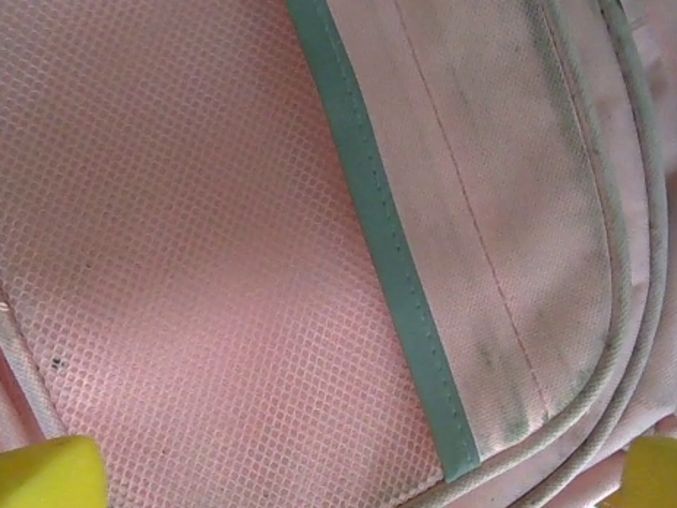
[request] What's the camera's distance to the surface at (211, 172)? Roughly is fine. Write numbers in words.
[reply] thirteen centimetres
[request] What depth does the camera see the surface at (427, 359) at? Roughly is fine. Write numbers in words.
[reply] fourteen centimetres
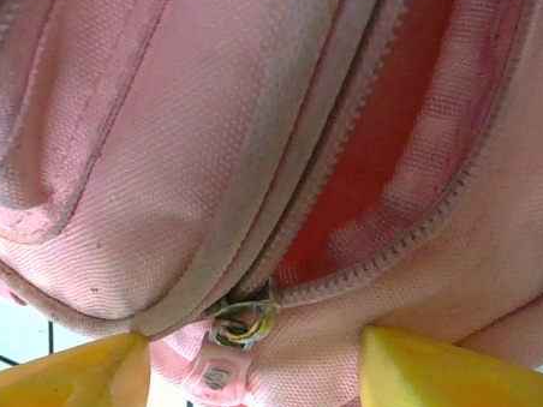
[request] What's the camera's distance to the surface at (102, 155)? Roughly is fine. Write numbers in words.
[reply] eight centimetres
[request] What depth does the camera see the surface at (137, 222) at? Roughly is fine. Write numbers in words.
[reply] eight centimetres
